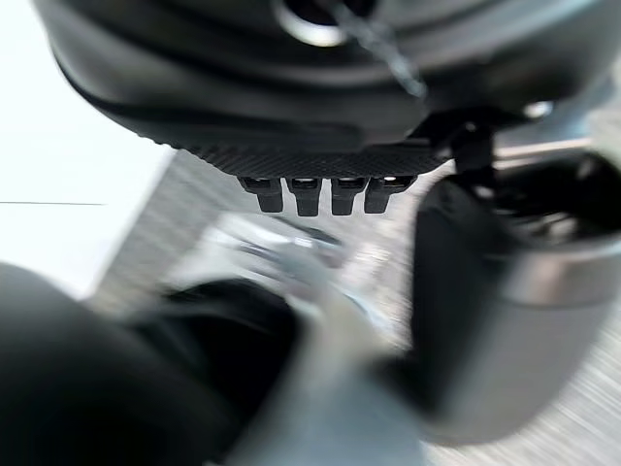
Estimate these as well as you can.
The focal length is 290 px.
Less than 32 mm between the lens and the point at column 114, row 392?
No.

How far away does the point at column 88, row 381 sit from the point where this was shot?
Close to 8 cm.

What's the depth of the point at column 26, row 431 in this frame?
About 6 cm.

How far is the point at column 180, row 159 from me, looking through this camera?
Its depth is about 69 cm.

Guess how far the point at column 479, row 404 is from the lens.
It's 6 cm away.

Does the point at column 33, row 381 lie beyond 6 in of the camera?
No.

